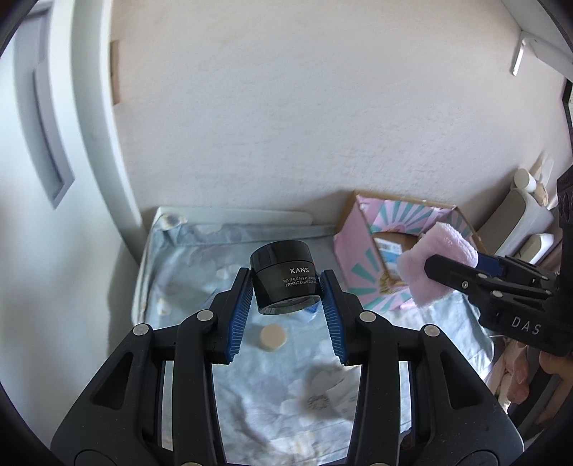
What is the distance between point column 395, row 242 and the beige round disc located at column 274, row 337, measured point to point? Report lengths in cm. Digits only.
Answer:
31.3
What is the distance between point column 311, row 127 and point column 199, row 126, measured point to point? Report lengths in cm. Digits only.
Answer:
15.3
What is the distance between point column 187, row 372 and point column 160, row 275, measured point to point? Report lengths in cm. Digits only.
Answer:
28.9
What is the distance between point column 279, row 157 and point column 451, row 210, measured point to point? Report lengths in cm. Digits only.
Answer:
42.3
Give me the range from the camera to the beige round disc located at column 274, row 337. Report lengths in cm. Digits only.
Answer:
25.7
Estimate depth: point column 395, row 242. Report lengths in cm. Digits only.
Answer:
41.6
